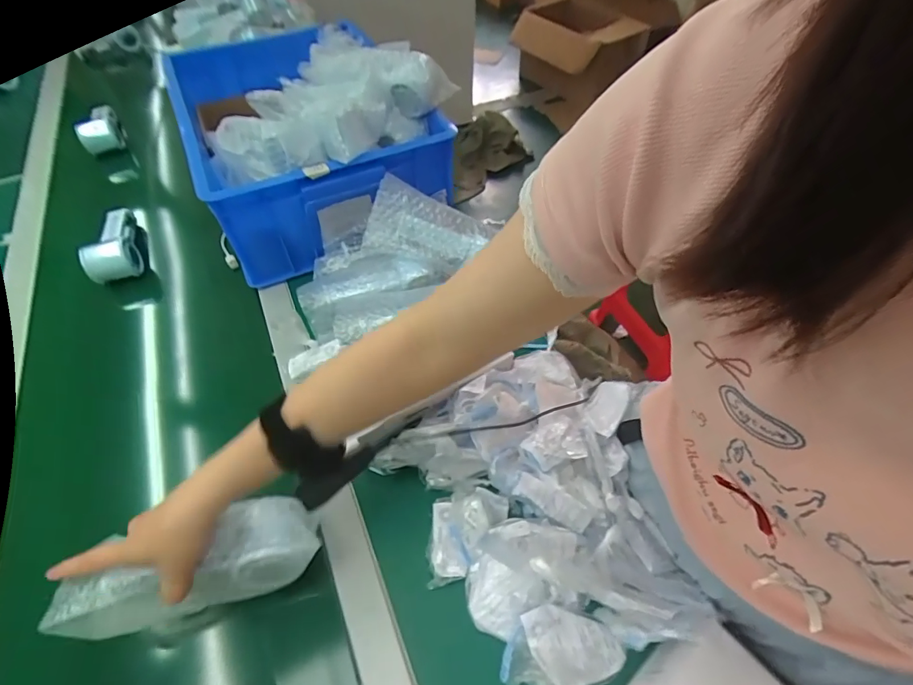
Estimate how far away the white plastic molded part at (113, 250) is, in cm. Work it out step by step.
Edge pixels: (112, 209), (112, 282)
True size ~ 10.8 cm
Apparent size = 282 - 209 = 73 px
Focal length ~ 460 px
Distance = focal length * true size / apparent size = 460 * 10.8 / 73 = 68.1 cm
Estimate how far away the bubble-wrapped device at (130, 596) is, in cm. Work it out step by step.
Edge pixels: (39, 623), (316, 531)
True size ~ 25.4 cm
Apparent size = sqrt((316 - 39)**2 + (623 - 531)**2) = 292 px
Distance = focal length * true size / apparent size = 460 * 25.4 / 292 = 40.0 cm
